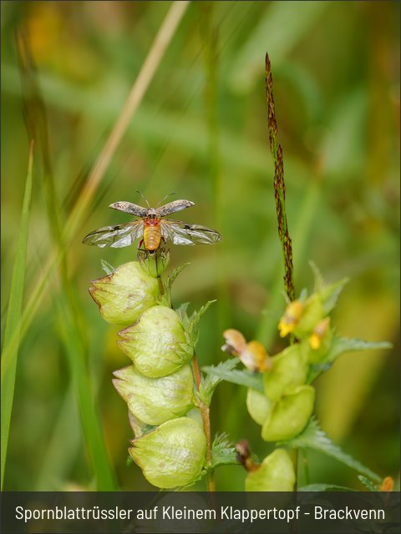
**Which is nearer to us in this shot, the thin grass stalk located at (279,184) or the insect on plant?**
thin grass stalk

**Which is nearer to us in this shot, the spot at pixel (34,121) or the spot at pixel (300,358)?**
spot at pixel (300,358)

**For this image, is the green leaf located at (327,448) less than 0.2 m away from the camera?**
Yes

**Work out how far the green seed pod located at (155,394) is from the camera's viewpoint. (Unit: metres) Digits only.**
0.19

**Find the distance between the spot at pixel (168,406) and the camera. (Unit: metres) Digits only.**
0.19

